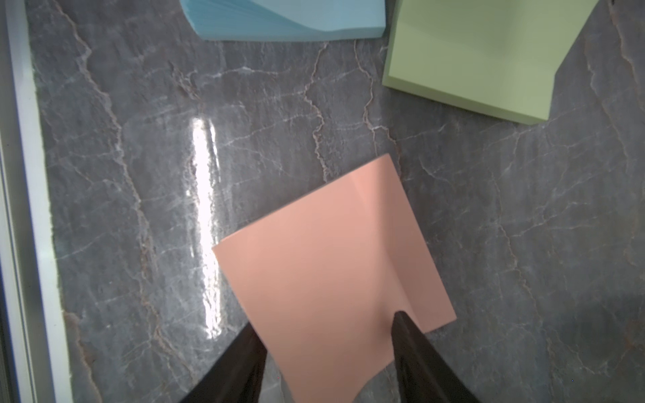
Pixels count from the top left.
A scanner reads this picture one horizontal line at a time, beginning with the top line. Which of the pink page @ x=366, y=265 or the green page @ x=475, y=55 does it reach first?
The green page.
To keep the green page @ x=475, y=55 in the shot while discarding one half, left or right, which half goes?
Left.
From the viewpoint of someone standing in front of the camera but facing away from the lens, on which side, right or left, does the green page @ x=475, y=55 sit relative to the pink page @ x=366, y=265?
Right.
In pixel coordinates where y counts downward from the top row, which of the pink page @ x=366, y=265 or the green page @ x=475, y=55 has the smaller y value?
The green page.
